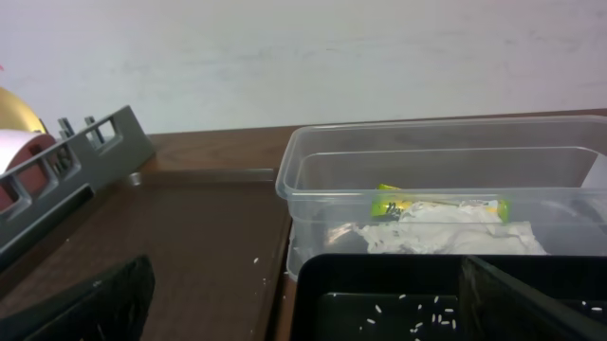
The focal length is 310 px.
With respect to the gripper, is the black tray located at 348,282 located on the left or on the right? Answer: Right
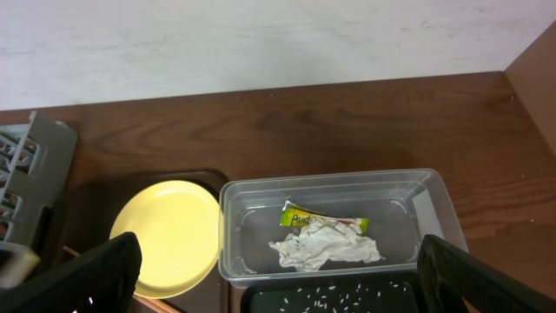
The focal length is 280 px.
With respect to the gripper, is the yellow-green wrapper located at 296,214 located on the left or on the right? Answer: Right
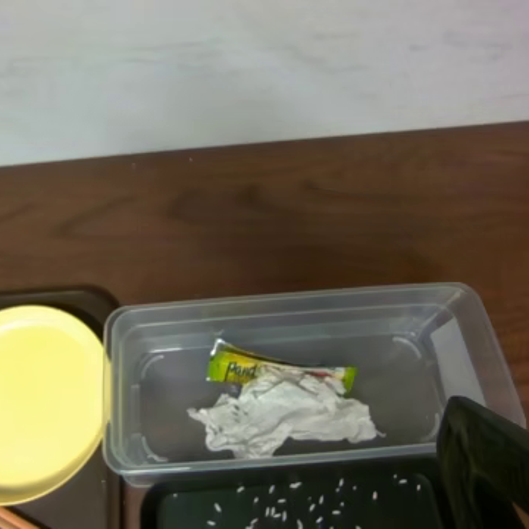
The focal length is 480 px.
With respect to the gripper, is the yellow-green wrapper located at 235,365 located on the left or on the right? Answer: Right
